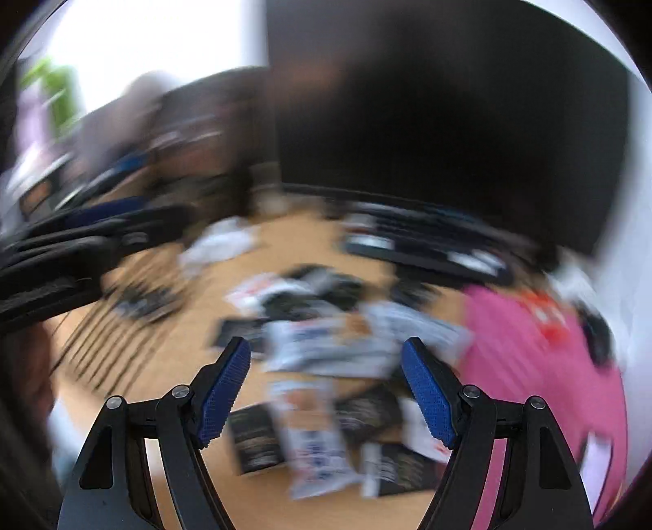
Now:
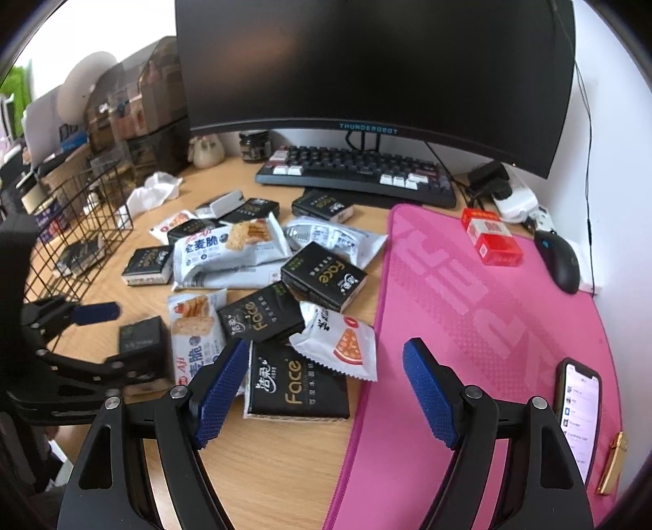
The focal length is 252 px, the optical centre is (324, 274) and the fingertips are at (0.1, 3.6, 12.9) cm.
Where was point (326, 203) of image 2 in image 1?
[417, 292]
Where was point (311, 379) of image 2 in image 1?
[420, 469]
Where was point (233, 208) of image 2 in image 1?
[330, 285]
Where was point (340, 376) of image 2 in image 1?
[438, 463]
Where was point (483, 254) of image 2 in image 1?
[541, 343]
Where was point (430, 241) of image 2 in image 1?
[501, 332]
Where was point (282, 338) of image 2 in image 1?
[392, 432]
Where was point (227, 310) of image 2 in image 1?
[344, 406]
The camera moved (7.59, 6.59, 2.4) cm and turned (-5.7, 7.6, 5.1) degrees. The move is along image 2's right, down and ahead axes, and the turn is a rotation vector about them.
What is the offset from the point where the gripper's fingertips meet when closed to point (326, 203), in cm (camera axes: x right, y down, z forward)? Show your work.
Same point in image 1: (417, 292)
Lens distortion: too large to triangulate
Depth by eye ≈ 29.6 cm
Right of the camera ≈ 0.3 cm
Down from the camera ≈ -8.6 cm
Offset = (right, down, depth) - fingertips = (0.3, -8.6, 29.6) - (0.1, 3.6, 12.9) = (0.2, -12.2, 16.7) cm
Between the fingers? no
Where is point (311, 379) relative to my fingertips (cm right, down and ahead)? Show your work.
Same point in image 1: (420, 469)
Lens distortion: too large to triangulate
Depth by eye ≈ 14.5 cm
Right of the camera ≈ -0.8 cm
Down from the camera ≈ 6.4 cm
Offset = (right, down, depth) - fingertips = (-0.8, 6.4, 14.5) - (0.1, 3.6, 12.9) = (-0.9, 2.8, 1.6) cm
Between the fingers? no
